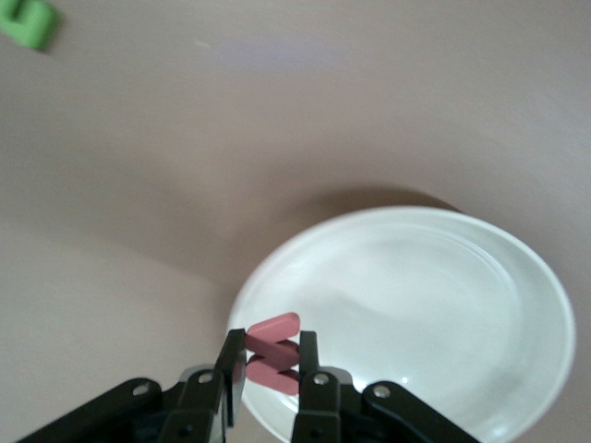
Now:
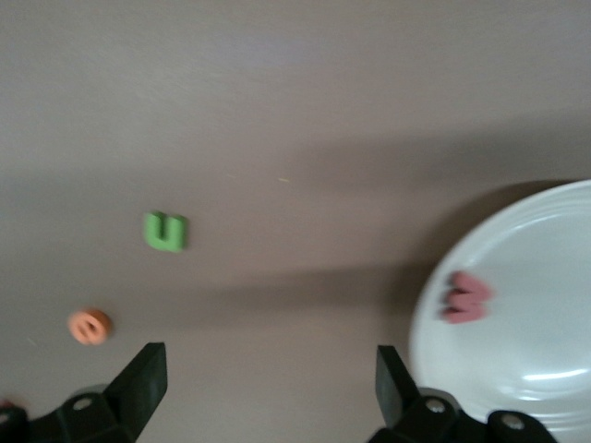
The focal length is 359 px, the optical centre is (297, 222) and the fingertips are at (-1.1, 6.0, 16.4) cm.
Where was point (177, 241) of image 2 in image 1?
[33, 35]
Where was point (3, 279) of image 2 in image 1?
out of view
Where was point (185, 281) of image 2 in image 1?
[24, 90]
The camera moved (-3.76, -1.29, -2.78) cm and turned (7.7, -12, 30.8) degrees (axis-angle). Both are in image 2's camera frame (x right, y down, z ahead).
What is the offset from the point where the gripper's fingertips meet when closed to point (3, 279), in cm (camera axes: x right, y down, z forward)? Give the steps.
In image 1: out of view, so can't triangulate
Estimated depth ≈ 26.5 cm
Right of the camera ≈ -22.1 cm
Down from the camera ≈ 4.2 cm
From the fingertips = (right, down, depth) - fingertips = (-22.1, 4.2, 26.5) - (-1.1, 6.0, 16.4) = (-21.0, -1.8, 10.1) cm
Would the fingertips close on that exact spot? no
